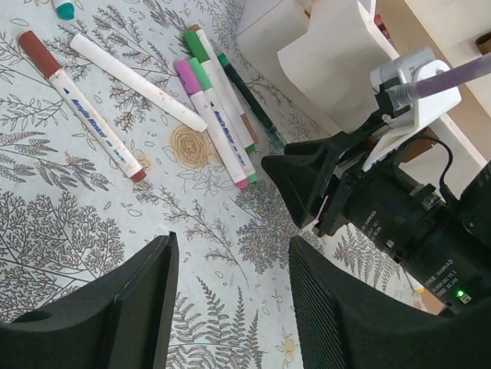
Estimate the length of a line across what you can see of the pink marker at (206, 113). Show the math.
Physical span ≈ 12.3 cm
Edge pixels: (179, 62), (245, 186)
Span in pixels = √((245 - 179)² + (186 - 62)²) = 140 px
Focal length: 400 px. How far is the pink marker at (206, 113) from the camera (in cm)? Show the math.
Depth = focal length · physical span / span in pixels = 400 · 12.3 / 140 = 35.1 cm
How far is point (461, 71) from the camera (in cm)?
20.8
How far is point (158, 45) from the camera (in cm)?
34.0
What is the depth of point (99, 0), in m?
0.312
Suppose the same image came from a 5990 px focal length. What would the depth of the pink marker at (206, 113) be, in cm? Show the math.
Depth = focal length · physical span / span in pixels = 5990 · 12.3 / 140 = 526.3 cm
